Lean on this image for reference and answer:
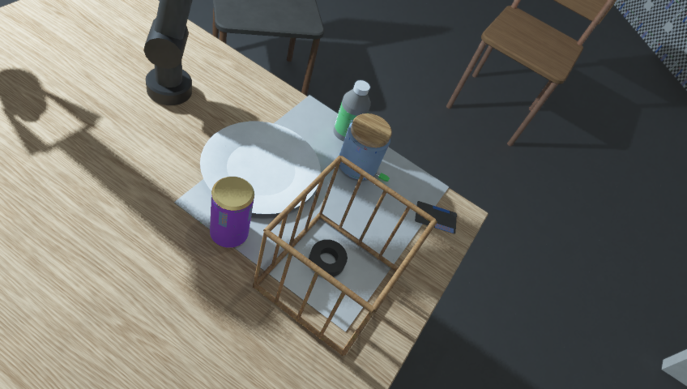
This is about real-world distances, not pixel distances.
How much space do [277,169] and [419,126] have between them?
1.667m

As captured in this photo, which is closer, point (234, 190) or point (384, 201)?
point (234, 190)

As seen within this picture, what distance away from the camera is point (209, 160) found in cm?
92.6

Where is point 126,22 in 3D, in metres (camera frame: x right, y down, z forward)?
(-0.495, -0.394, 1.122)

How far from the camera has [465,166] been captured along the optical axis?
2.419 m

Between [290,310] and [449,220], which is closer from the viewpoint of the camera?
[290,310]

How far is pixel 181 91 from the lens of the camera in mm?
988

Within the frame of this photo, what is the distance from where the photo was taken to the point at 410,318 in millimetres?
846

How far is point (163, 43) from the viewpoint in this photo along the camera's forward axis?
88.8cm

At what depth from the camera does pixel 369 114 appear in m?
0.956

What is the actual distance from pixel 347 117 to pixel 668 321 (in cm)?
194.8

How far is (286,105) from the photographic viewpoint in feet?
3.553

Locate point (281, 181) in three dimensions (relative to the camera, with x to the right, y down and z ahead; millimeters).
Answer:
(-120, -26, 947)

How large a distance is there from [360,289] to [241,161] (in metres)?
0.338

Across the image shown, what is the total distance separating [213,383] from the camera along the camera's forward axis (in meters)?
0.708

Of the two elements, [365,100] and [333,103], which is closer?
[365,100]

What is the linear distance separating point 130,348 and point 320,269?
309mm

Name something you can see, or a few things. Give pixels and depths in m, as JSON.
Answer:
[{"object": "can", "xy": [231, 211], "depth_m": 0.749}, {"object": "bottle", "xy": [352, 108], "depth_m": 0.983}, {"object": "plate", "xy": [262, 163], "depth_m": 0.962}, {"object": "card", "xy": [441, 215], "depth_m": 0.995}]
